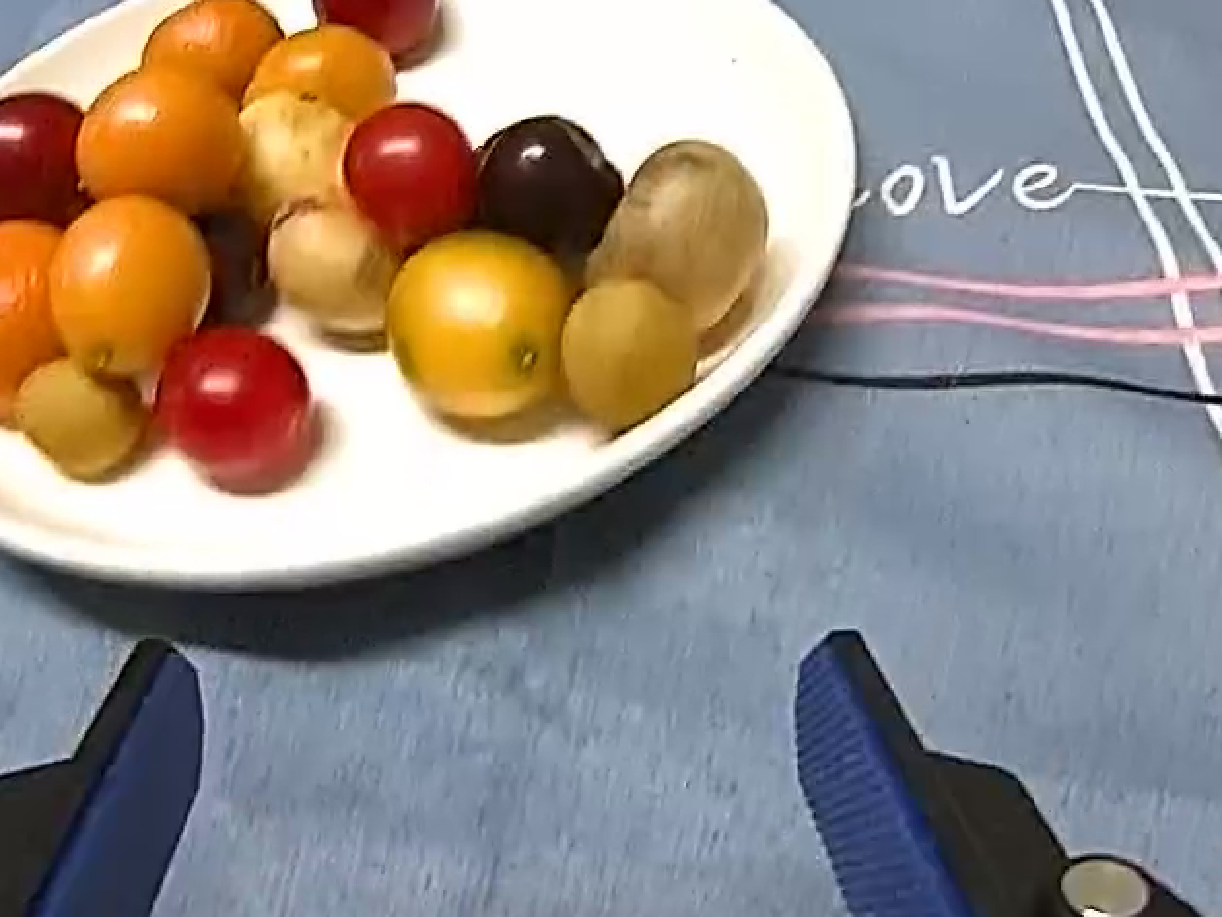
### If the photo were flipped vertically, which side would the red fruit seen at [407, 169] be on, right or left?
Left

### Suppose a coordinate system puts the yellow-green fruit seen at [622, 337] at a lower x than the red fruit seen at [407, 169]. Toward which image side, right or left, does x increase?
Left

### Sweeping upward from the bottom border of the picture, would the red fruit seen at [407, 169] be reached after the yellow-green fruit seen at [622, 337]?
Yes

